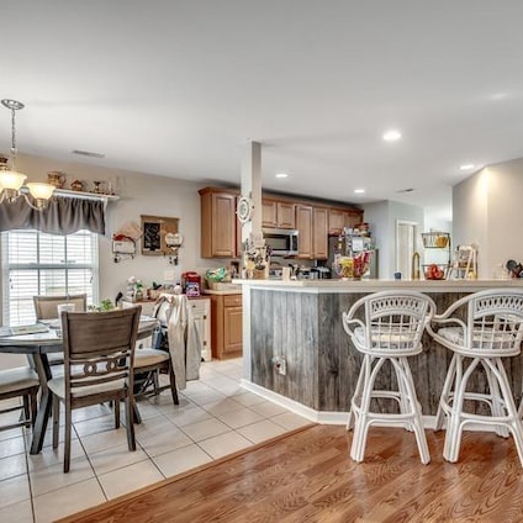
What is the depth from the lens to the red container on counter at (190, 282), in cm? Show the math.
Edges: (191, 271), (191, 297)
Physical size across the line of sight ≈ 34.8 cm
Size in pixels = 297 − 271 = 26 px
Focal length ≈ 360 px
Distance from the camera = focal length × physical size / size in pixels = 360 × 34.8 / 26 = 481.8 cm
